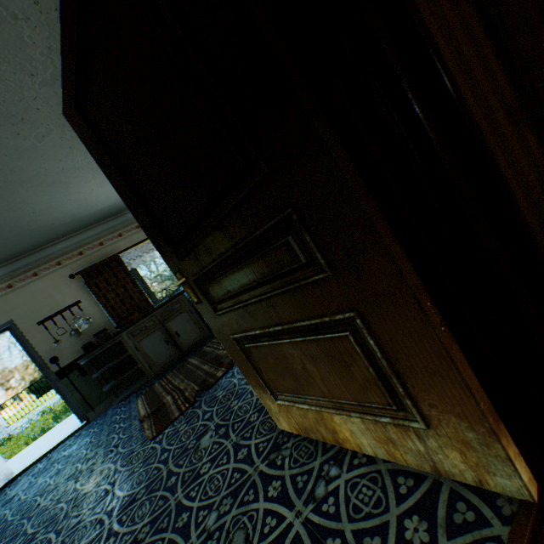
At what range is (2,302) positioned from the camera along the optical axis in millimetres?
4770

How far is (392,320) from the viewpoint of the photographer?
80cm

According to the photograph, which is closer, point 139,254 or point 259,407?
point 259,407

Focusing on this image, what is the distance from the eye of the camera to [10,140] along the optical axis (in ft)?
8.66

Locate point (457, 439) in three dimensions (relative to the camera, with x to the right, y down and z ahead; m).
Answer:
(0.59, 0.53, 0.86)

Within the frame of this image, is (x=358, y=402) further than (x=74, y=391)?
No

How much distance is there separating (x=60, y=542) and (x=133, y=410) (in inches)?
81.6

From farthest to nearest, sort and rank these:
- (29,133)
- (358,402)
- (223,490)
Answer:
(29,133), (223,490), (358,402)

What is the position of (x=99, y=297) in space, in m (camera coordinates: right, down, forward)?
(-3.39, 0.49, 5.36)

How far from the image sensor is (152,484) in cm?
201

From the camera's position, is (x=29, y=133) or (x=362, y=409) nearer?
(x=362, y=409)

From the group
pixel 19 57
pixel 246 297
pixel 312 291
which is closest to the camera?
pixel 312 291

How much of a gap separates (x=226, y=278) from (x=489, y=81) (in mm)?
1206

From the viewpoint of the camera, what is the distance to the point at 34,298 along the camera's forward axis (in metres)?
4.98

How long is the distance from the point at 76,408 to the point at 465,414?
20.6 feet

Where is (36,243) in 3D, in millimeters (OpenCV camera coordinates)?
(-4172, -505, 4828)

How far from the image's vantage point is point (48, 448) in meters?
4.79

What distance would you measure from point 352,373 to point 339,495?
572 mm

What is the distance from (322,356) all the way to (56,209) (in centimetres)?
489

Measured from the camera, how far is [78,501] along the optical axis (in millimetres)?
2465

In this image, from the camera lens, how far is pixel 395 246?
2.36ft

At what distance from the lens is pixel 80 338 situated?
17.0 ft

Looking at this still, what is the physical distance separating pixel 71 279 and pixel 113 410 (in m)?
2.60
